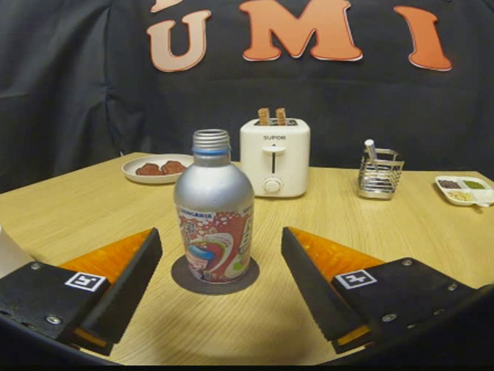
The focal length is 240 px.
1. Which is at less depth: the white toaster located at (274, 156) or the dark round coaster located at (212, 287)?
The dark round coaster, it seems.
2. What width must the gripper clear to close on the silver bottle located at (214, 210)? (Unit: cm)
Maybe 7 centimetres.
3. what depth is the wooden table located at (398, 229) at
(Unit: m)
Close to 0.27 metres.
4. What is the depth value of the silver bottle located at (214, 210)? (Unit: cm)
19 centimetres, roughly.
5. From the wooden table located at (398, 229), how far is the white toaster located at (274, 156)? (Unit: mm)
They're about 266 millimetres apart.
